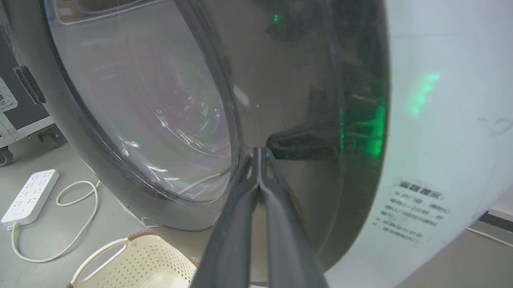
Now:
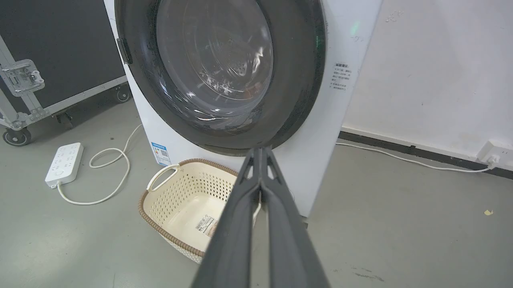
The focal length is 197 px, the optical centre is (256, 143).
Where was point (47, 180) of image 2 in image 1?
[3, 220]
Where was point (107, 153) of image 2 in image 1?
[78, 187]
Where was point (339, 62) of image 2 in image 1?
[409, 180]
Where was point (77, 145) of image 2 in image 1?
[52, 172]
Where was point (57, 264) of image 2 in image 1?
out of view
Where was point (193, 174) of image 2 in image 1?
[153, 247]
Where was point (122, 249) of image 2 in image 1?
out of view
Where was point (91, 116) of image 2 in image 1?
hidden
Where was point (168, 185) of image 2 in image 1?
[112, 267]
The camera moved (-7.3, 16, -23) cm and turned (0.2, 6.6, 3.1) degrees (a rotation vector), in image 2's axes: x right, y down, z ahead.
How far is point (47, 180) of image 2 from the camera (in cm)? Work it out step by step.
Match in image 1: (3, 220)
Lens distortion: too large to triangulate
Estimated depth ≈ 70.8 cm
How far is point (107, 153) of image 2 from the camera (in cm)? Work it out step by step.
Match in image 1: (78, 187)
Lens distortion: too large to triangulate
Estimated depth ≈ 88.1 cm
